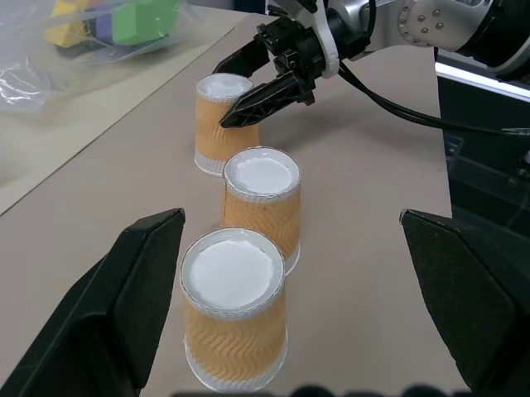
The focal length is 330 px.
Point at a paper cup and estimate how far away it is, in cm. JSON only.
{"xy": [233, 268], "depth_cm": 16.3}
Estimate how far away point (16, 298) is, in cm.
22.7
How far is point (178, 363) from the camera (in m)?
0.20
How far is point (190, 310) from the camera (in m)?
0.16
